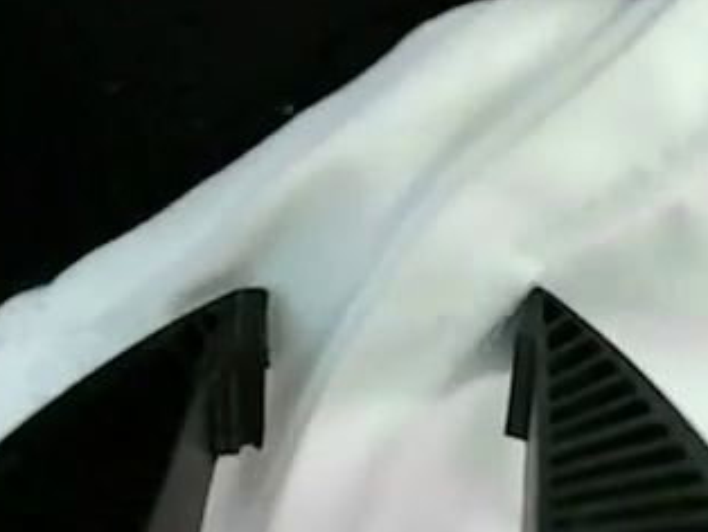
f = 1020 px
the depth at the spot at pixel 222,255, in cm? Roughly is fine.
Approx. 13 centimetres
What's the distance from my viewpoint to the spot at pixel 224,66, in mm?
Approx. 121 millimetres
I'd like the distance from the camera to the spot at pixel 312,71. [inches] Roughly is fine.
Approx. 5 inches
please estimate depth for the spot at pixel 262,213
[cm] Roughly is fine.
Approx. 13 centimetres
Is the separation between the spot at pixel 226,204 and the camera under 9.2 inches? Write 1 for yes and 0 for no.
1
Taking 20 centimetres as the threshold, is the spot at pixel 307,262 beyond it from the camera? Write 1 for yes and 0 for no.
0
